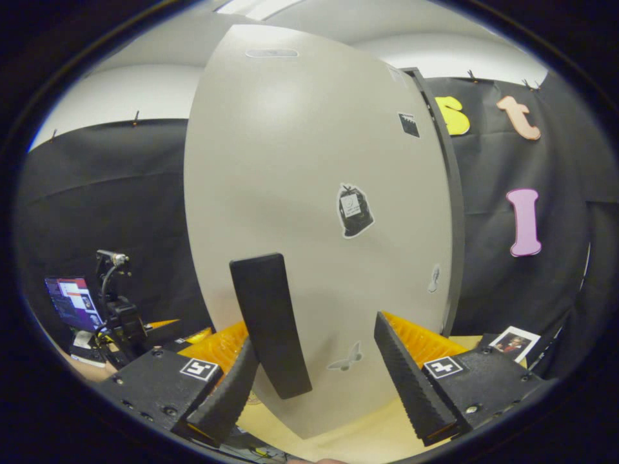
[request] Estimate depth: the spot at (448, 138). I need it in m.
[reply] 0.284 m
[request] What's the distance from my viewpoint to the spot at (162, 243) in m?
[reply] 0.881 m
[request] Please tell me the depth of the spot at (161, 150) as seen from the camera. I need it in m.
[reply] 0.874 m
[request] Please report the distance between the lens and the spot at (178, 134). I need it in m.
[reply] 0.907 m
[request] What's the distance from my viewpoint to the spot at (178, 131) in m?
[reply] 0.908 m
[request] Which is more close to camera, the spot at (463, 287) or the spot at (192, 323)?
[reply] the spot at (463, 287)
